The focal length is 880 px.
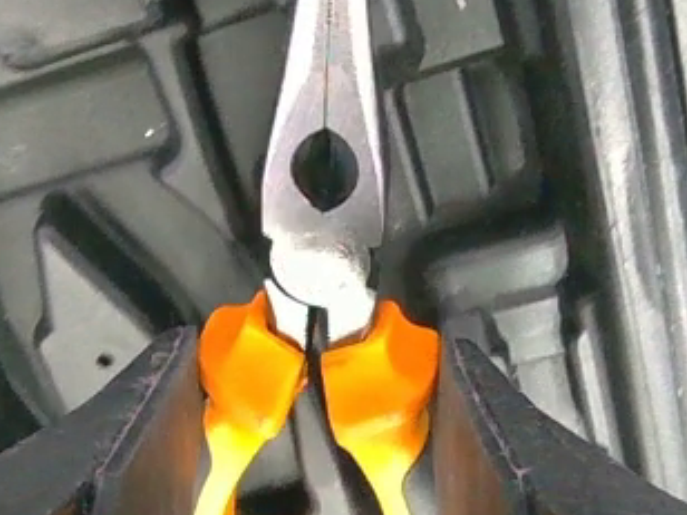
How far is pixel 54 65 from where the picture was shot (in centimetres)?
14.9

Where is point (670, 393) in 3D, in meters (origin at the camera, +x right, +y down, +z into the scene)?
(0.055, 0.023, 0.149)

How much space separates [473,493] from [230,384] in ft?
0.146

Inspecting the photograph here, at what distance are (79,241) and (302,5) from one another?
63 millimetres

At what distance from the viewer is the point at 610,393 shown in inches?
6.20

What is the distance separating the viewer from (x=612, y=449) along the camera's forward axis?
0.163 meters

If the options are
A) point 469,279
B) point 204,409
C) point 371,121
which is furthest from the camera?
point 469,279

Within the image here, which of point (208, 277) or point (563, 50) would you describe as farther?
point (208, 277)

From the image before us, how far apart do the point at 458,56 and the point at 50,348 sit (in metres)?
0.089

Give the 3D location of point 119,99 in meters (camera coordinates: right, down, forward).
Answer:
(-0.040, -0.028, 0.155)

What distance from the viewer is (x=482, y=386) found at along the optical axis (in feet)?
0.381

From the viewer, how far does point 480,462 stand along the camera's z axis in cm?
9.1

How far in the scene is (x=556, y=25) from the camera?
0.127 meters

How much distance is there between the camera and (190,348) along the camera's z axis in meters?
0.132

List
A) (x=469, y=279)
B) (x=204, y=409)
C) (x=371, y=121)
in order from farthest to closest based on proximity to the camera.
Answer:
(x=469, y=279) > (x=371, y=121) > (x=204, y=409)

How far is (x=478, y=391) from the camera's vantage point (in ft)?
0.376

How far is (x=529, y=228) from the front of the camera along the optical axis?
0.498 feet

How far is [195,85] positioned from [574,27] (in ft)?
0.206

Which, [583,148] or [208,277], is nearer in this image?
[583,148]

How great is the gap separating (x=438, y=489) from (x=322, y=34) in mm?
67

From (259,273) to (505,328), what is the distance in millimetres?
46

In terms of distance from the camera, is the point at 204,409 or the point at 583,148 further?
the point at 583,148

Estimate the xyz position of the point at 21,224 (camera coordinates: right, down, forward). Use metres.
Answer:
(-0.061, -0.006, 0.164)
